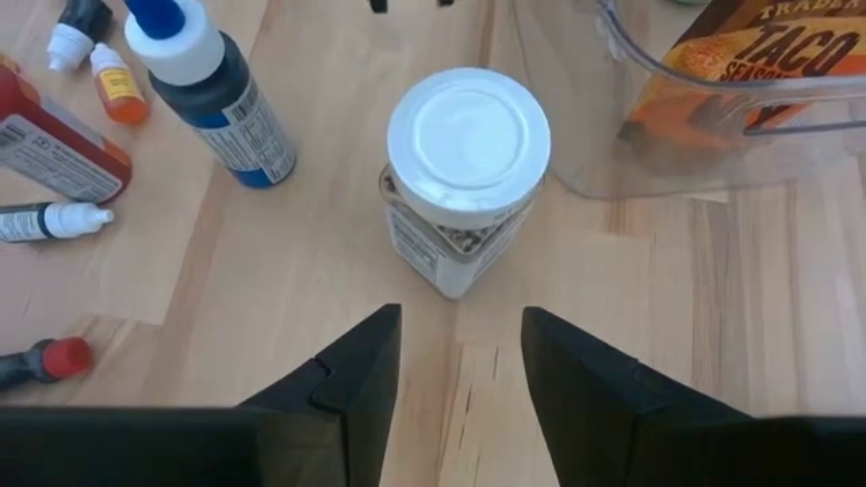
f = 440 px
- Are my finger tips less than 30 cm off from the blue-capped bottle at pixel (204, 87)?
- Yes.
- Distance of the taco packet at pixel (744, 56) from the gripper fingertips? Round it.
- The Euclidean distance from the gripper fingertips to the taco packet at pixel (744, 56) is 14 cm.
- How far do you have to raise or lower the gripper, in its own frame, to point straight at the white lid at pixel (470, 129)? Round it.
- In the gripper frame, the vertical correction needed to align with the white lid at pixel (470, 129) is 4 cm up.
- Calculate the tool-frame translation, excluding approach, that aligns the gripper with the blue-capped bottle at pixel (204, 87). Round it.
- The sideways and vertical offset from the gripper's axis to the blue-capped bottle at pixel (204, 87) is 9 cm to the left and 5 cm up.
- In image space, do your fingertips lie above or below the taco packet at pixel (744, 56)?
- In the camera image, the fingertips are below the taco packet at pixel (744, 56).
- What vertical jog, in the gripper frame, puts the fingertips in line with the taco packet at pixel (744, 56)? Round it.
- The up/down move of the end effector in its own frame that lines it up with the taco packet at pixel (744, 56) is 6 cm up.
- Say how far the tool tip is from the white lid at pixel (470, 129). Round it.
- The Euclidean distance from the gripper fingertips to the white lid at pixel (470, 129) is 5 cm.
